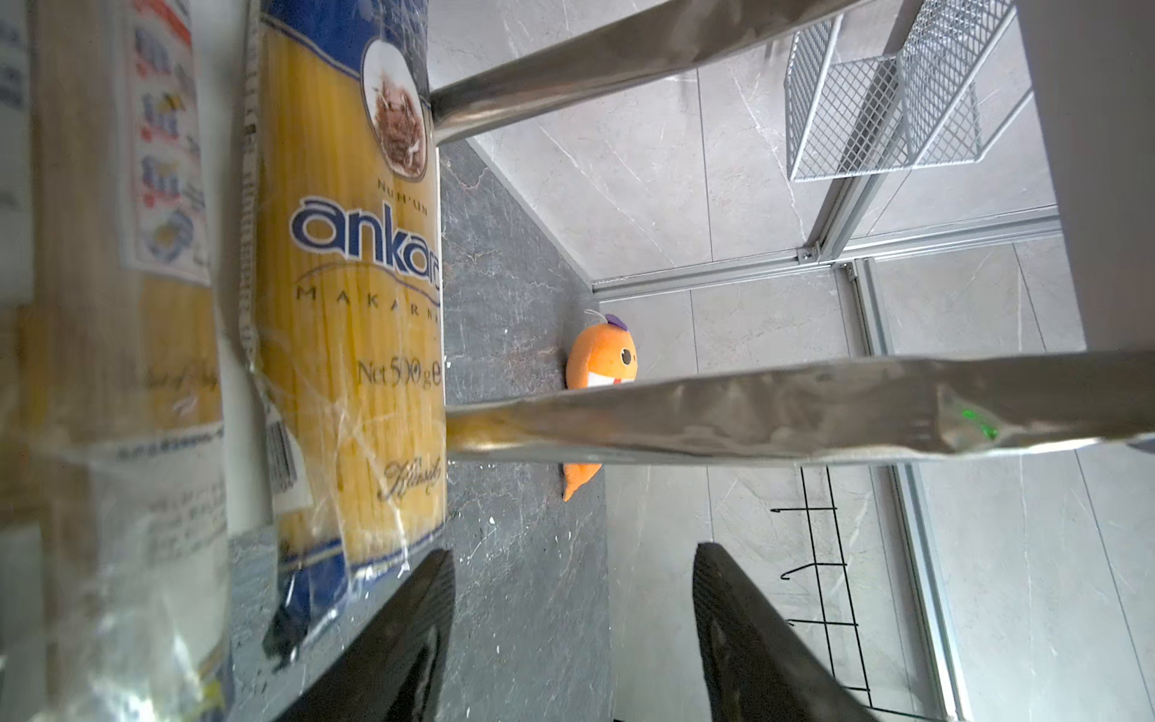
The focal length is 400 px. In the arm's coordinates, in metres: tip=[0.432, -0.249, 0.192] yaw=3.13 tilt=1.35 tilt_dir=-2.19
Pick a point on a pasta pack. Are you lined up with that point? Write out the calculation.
Pasta pack: at (343, 249)
Where the gripper would land if lowered straight down: (307, 574)
Gap right in the image ≈ -0.024 m (measured parallel to the ground, though from here the point appears right of the landing spot)
Gap up in the image ≈ 0.094 m
Image right, in the arm's axes = (cos(yaw), sin(yaw)) = (cos(3.13), sin(3.13)) = (-1.000, 0.012)
Image up, in the arm's axes = (-sin(yaw), cos(yaw)) = (-0.012, -1.000)
Move = gap right * image right + gap up * image up = -0.024 * (-1.000, 0.012) + 0.094 * (-0.012, -1.000) = (0.023, -0.094) m
Goal = tip + move = (0.432, -0.249) + (0.023, -0.094) = (0.455, -0.343) m
Distance to move = sqrt(0.023^2 + (-0.094)^2) = 0.097 m
Lined up (within 0.02 m)? 0.097 >= 0.02, so no
